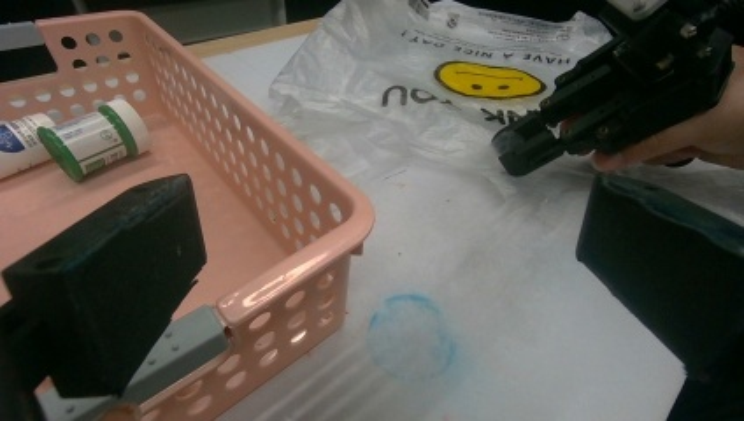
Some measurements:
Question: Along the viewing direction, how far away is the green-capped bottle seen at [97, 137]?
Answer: Around 25.5 cm.

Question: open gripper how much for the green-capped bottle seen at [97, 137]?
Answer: Something like 3.4 cm.

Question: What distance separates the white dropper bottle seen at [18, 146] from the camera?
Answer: That's 25.3 cm.

